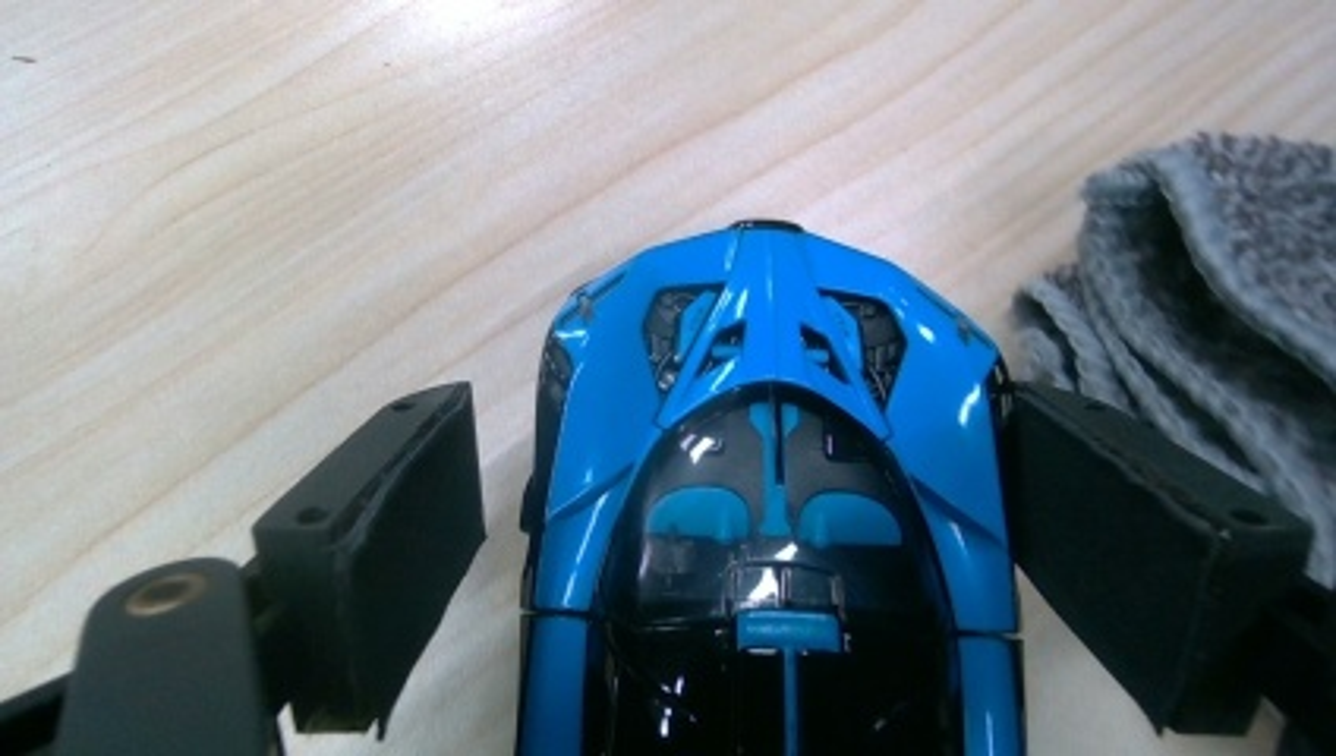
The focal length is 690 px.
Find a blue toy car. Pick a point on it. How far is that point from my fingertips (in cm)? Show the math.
Where the fingertips would meet: pixel (727, 424), depth ≈ 11.4 cm
Blue toy car: pixel (773, 590), depth ≈ 7.2 cm
Ahead = object depth - fingertip depth = 7.2 - 11.4 = -4.2 cm
Right of the fingertips ≈ 0.1 cm
Down from the fingertips ≈ 1.5 cm
Straight-line distance = sqrt(ahead^2 + right^2 + down^2) = sqrt((-4.2)^2 + 0.1^2 + 1.5^2) = 4.5 cm
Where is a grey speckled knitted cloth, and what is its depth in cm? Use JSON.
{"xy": [1180, 326], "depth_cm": 10.5}
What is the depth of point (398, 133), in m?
0.136
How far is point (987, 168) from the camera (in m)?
0.136
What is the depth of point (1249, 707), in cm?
6.2
